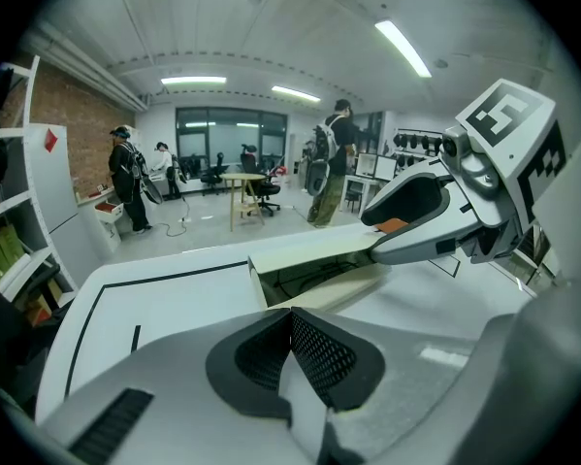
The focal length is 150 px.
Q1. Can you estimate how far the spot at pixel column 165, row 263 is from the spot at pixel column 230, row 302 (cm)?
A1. The distance is about 12.1 centimetres.

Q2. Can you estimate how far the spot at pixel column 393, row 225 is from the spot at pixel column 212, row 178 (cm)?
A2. The distance is about 432.4 centimetres.

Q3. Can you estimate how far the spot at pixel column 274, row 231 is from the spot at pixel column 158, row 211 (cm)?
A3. The distance is about 264.1 centimetres.

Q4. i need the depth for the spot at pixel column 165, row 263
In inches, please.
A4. The spot at pixel column 165, row 263 sits about 6.4 inches away.

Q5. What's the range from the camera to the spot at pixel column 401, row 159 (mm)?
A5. 2399 millimetres, roughly.

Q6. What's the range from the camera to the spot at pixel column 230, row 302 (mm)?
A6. Somewhere near 130 millimetres.

